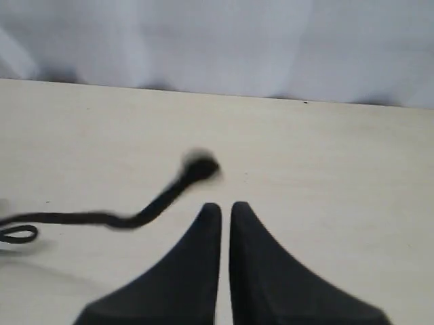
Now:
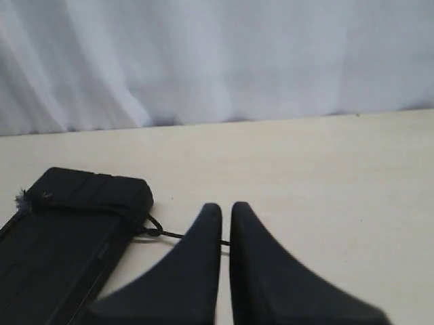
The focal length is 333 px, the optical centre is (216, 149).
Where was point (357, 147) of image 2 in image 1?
[298, 151]
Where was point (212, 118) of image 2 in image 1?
[126, 81]
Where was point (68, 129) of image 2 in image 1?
out of view
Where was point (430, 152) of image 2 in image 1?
[379, 170]
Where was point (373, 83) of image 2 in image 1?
[332, 69]
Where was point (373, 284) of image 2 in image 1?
out of view
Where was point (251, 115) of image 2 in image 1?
[178, 84]
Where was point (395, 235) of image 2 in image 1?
hidden
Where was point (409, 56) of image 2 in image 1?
[382, 43]
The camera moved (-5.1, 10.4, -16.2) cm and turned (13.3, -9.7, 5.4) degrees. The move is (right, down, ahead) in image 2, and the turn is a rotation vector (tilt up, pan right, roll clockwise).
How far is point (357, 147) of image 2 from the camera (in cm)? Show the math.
Match in image 1: (298, 151)
Lens distortion: small
Without the rotation = (298, 151) rotated by (-13.3, 9.7, -5.4) degrees = (368, 221)
Parallax in y = 221 - 147 = 74 px
Pixels from centre = 221 - 149 = 72 px
Depth = (focal length × move down - pixels from centre × move ahead) / parallax = (333 × 10.4 - 72 × (-16.2)) / 74 = (3463.2 - (-1166.4)) / 74 = 4629.6 / 74 = 62.6 cm
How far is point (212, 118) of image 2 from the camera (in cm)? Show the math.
Match in image 1: (126, 81)
Lens distortion: small
Without the rotation = (126, 81) rotated by (-13.3, 9.7, -5.4) degrees = (183, 166)
Parallax in y = 166 - 118 = 48 px
Pixels from centre = 166 - 149 = 17 px
Depth = (focal length × move down - pixels from centre × move ahead) / parallax = (333 × 10.4 - 17 × (-16.2)) / 48 = (3463.2 - (-275.4)) / 48 = 3738.6 / 48 = 77.9 cm
